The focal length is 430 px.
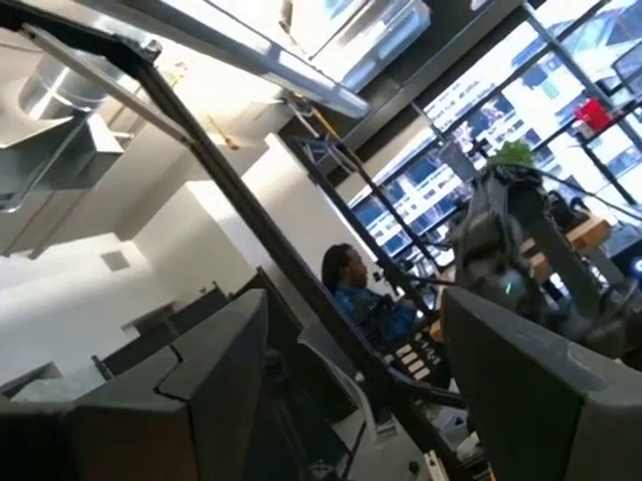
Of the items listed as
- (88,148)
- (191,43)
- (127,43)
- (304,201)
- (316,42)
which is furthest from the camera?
(304,201)

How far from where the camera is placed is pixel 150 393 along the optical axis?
0.059 m

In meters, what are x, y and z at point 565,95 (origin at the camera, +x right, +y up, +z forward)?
(2.342, 1.393, 4.147)

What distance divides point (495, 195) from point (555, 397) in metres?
0.598

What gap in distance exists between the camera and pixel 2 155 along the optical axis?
72.93 inches

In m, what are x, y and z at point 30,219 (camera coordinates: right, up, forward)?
(-2.274, 0.163, 3.384)

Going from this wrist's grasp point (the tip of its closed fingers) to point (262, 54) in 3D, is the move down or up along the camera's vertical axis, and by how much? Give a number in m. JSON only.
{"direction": "up", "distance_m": 0.936}

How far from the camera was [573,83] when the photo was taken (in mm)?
4114

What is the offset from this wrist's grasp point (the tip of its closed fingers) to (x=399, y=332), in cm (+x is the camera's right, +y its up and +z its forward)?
(34.1, -39.3, 186.0)

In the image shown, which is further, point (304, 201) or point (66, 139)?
point (304, 201)

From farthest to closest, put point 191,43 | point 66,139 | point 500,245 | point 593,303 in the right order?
point 66,139
point 191,43
point 593,303
point 500,245

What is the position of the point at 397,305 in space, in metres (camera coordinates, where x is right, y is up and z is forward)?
(0.366, -0.309, 2.091)

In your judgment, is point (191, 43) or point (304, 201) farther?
point (304, 201)

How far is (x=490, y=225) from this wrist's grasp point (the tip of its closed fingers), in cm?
45.5

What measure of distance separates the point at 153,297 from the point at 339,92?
2740 millimetres

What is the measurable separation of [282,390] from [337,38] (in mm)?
2812

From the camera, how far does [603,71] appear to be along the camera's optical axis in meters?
3.984

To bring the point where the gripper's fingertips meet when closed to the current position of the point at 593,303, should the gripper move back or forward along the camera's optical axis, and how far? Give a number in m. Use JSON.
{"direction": "forward", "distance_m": 0.549}

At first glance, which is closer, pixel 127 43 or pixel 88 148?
pixel 127 43

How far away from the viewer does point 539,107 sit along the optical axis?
13.928 feet

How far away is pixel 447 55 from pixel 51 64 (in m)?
3.711

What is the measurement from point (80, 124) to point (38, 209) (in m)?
1.661

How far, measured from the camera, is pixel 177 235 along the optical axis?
4.667 m

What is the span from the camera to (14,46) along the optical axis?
2049mm

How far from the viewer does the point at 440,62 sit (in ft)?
14.497

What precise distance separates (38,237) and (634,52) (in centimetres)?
546.1

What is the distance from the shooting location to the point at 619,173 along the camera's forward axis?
387.5 cm
